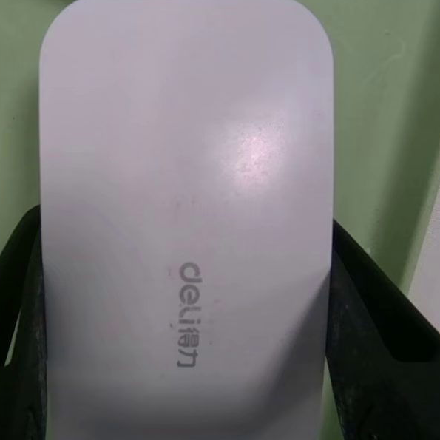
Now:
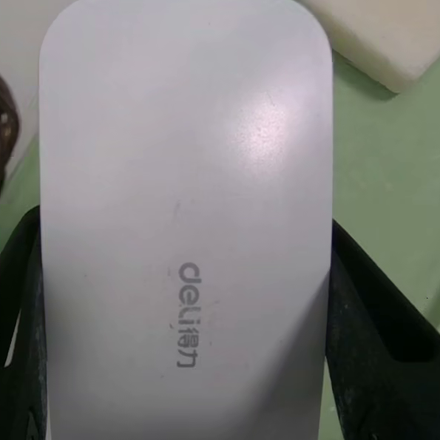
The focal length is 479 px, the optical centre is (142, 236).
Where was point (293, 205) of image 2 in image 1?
moved
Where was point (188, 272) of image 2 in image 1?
moved
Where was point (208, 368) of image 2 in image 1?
moved
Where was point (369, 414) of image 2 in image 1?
on the gripper
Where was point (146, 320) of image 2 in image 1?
moved
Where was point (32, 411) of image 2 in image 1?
on the gripper
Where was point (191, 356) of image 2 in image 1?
moved
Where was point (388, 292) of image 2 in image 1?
on the gripper
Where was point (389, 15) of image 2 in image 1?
out of view
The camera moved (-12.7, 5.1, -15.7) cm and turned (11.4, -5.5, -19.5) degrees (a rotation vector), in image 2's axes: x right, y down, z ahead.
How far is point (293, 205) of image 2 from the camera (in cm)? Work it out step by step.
In image 1: it moved, so can't triangulate
Estimated depth ≈ 10.6 cm
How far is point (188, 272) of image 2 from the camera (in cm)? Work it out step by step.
In image 1: it moved, so can't triangulate
Estimated depth ≈ 10.8 cm
